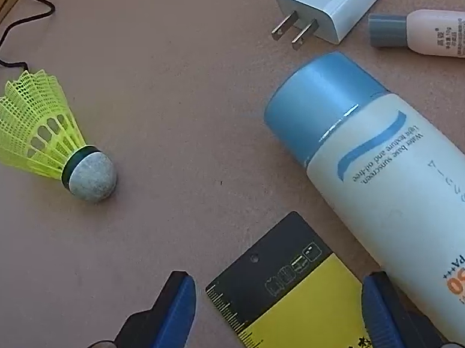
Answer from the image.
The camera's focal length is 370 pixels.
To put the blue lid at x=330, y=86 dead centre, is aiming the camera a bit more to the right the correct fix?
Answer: yes
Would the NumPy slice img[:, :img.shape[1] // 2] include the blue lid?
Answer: no
